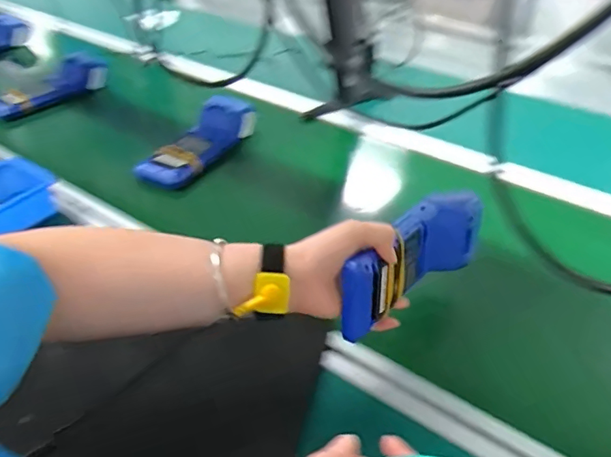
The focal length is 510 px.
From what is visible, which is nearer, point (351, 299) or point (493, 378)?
point (351, 299)

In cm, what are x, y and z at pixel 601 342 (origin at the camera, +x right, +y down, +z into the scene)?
(41.0, 15.7, 70.2)

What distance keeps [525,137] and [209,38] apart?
2.391 feet

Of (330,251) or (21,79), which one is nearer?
(330,251)

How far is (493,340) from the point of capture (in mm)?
759

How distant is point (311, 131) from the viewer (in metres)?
0.910

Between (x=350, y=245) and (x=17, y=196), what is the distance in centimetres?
45.2

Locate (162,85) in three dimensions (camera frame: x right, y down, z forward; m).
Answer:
(-0.281, -0.280, 0.994)

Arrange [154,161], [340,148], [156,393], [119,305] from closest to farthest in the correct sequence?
[119,305]
[156,393]
[154,161]
[340,148]

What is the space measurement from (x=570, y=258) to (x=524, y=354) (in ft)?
0.514

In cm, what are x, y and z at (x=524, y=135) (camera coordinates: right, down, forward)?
(37.1, -15.9, 86.0)

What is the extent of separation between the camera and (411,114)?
0.919 m

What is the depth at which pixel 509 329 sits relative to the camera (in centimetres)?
74.7

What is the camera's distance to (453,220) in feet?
1.670

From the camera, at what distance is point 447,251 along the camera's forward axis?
52.6 cm

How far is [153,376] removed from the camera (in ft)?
1.469

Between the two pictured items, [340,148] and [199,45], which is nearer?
[340,148]

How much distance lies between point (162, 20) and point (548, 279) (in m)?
1.024

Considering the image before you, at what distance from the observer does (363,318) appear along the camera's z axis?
43.2 centimetres

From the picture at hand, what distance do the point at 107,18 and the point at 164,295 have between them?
3.527ft

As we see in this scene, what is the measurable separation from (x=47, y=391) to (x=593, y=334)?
67.7 cm

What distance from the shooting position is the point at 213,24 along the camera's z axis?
1.171 metres

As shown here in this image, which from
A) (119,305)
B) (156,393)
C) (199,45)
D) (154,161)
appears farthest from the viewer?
(199,45)
